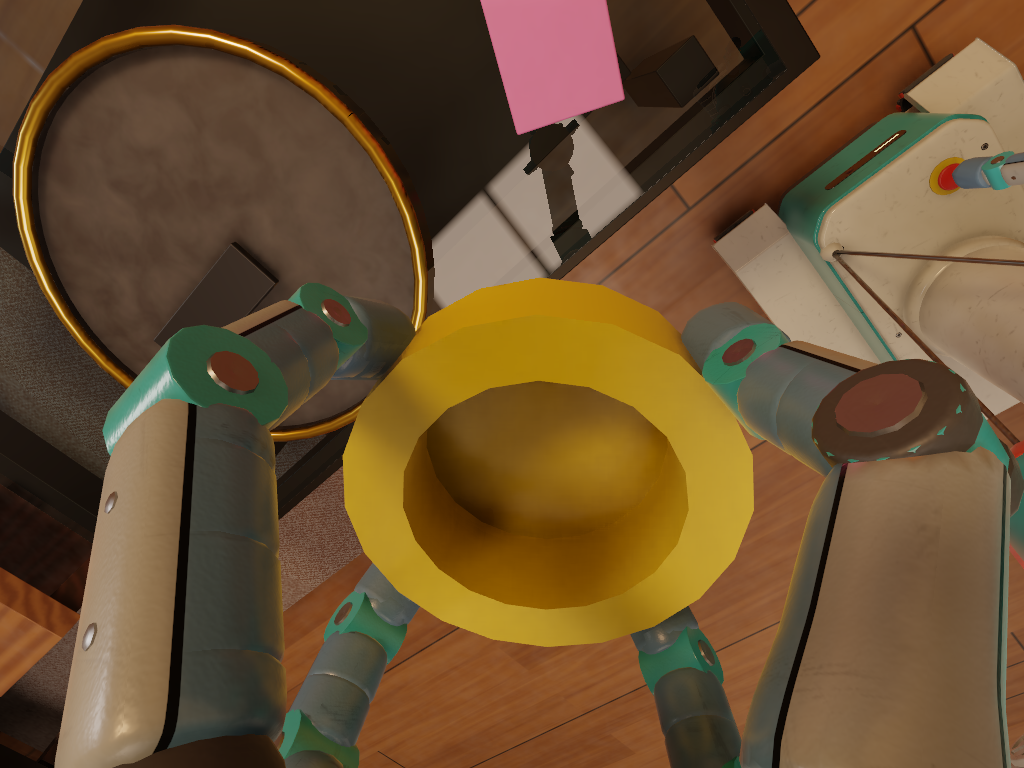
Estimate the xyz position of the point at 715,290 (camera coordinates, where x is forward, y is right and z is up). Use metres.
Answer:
(1.052, 0.394, 0.181)

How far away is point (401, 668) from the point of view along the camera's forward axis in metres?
1.64

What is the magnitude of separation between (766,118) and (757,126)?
17 mm

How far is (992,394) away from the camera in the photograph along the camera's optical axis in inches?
33.76

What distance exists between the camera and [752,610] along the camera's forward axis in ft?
4.71

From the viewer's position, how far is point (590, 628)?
121mm

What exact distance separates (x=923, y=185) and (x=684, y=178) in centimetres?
35.5

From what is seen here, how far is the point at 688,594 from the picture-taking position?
11.4 cm

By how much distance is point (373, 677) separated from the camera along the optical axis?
0.379 ft

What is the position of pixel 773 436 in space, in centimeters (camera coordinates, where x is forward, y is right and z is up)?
(7.5, 3.6, -0.7)

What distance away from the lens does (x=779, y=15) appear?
1.688ft

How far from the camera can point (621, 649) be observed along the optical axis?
5.046 feet

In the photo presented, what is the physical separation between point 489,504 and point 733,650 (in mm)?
1667

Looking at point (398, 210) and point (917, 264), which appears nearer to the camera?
point (398, 210)

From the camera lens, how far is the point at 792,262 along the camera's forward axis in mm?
891

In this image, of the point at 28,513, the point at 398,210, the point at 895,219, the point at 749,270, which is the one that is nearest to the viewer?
the point at 398,210

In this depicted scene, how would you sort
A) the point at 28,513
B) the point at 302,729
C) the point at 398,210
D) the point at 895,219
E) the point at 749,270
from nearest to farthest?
the point at 302,729
the point at 398,210
the point at 895,219
the point at 749,270
the point at 28,513

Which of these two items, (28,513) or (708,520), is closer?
(708,520)

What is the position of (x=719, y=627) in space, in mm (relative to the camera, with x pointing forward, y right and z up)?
(1472, 562, -660)

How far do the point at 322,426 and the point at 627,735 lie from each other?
5.243 feet

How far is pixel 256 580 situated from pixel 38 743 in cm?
282.4

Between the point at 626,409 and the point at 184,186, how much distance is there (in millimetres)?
627

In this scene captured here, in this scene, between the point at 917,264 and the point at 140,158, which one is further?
the point at 917,264
